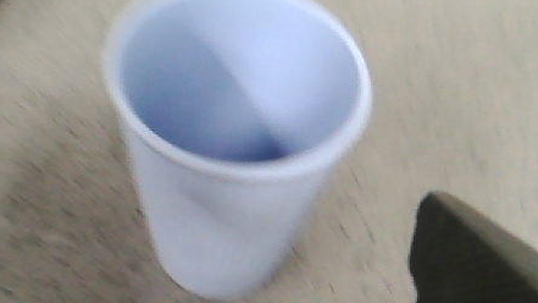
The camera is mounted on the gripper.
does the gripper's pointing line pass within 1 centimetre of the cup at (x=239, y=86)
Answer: No.
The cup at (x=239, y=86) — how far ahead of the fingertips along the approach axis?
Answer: 12.4 centimetres.
